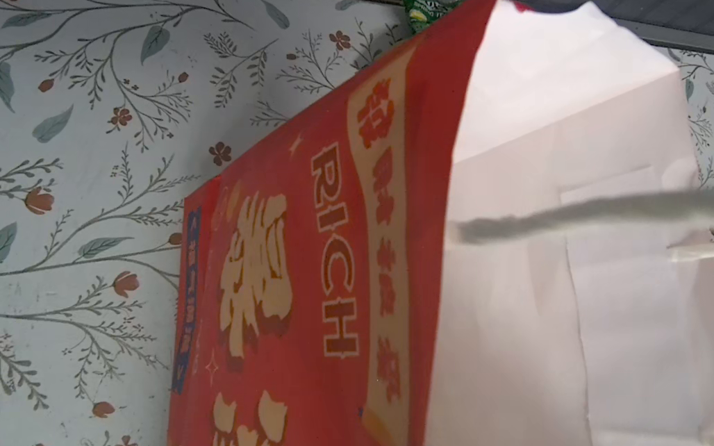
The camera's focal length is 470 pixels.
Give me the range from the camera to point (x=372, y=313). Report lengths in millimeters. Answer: 94 millimeters
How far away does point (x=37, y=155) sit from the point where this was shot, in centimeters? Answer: 33.9 centimeters
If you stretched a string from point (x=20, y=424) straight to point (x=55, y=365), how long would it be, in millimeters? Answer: 34 millimeters
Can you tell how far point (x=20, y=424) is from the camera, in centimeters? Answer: 30.8 centimeters
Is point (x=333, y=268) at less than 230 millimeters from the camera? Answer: Yes
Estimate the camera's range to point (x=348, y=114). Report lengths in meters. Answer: 0.116 meters
